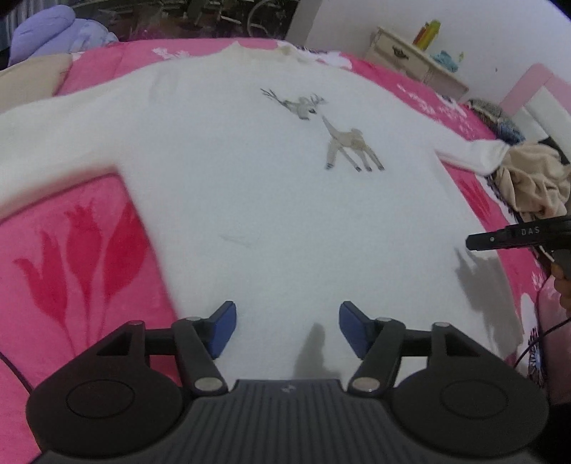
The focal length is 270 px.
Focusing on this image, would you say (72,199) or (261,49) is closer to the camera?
(72,199)

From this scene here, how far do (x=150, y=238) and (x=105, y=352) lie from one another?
0.411ft

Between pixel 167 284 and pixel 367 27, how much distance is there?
1.82 m

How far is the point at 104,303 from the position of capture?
0.15 metres

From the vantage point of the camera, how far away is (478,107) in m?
0.83

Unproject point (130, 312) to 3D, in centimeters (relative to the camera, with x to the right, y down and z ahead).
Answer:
(-10.7, 4.5, 15.5)

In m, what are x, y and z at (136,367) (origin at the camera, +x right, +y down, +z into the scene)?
(-0.043, 0.034, 0.062)

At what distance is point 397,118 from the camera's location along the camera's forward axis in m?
0.42

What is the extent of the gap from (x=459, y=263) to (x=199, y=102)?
1.212 ft

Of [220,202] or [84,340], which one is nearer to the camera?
[84,340]

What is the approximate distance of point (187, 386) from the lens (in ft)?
0.20

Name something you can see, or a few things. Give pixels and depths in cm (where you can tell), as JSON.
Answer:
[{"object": "cream nightstand", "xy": [410, 57], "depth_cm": 108.5}, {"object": "grey-beige deer motif", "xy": [351, 144], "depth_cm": 32.0}, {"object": "lilac duvet", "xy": [46, 32]}, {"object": "white sweater", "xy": [268, 199], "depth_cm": 22.9}, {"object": "pink blanket", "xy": [71, 250], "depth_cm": 15.6}]

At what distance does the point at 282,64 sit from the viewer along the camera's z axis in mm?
385

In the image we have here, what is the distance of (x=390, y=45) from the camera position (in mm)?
1150

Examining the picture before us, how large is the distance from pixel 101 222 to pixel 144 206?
4.1 centimetres

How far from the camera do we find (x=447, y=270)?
26.6 cm

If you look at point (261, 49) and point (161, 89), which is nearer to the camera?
point (161, 89)

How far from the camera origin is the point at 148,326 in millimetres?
155
